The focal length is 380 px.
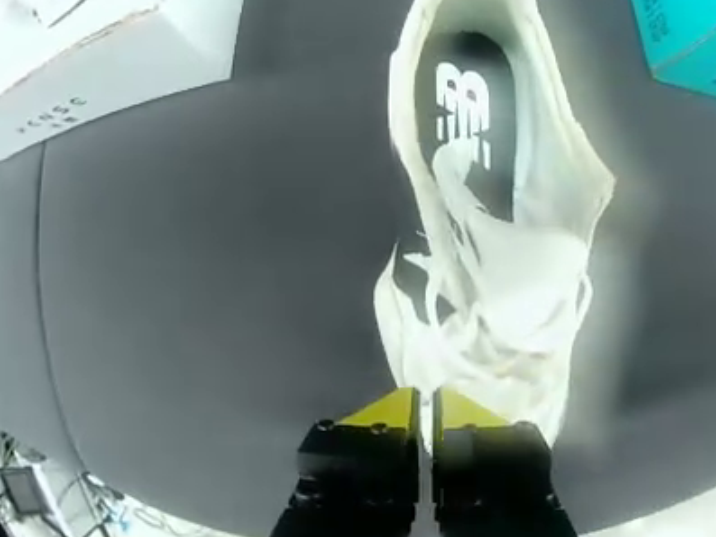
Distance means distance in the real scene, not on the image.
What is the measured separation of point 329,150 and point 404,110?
92 millimetres

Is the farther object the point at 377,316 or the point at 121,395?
the point at 121,395

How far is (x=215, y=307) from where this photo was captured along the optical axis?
25.9 centimetres

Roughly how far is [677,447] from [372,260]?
0.300 meters

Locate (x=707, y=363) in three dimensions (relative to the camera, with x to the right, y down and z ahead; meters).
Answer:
(0.273, 0.084, 0.201)

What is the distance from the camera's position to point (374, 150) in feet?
0.765

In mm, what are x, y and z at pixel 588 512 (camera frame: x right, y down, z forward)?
(179, 212, 226)

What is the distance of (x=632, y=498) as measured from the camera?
8.63 inches

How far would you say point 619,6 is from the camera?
0.193 meters

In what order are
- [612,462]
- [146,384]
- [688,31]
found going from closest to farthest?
[688,31], [612,462], [146,384]

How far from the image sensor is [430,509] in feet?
0.798

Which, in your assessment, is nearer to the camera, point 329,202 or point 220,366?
point 329,202

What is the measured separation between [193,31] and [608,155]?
0.930 feet

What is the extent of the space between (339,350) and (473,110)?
167 mm

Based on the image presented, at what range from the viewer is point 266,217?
24.8 centimetres

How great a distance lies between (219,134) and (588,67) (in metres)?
0.269

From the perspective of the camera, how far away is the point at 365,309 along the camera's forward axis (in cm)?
24.1

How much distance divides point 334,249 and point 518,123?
13.3cm

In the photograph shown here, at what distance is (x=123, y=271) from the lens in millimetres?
272

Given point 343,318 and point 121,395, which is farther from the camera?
point 121,395

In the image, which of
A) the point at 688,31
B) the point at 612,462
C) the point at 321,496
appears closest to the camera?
the point at 321,496

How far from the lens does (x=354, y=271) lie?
24.0cm

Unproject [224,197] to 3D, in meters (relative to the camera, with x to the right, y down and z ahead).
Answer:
(-0.094, -0.048, 0.252)
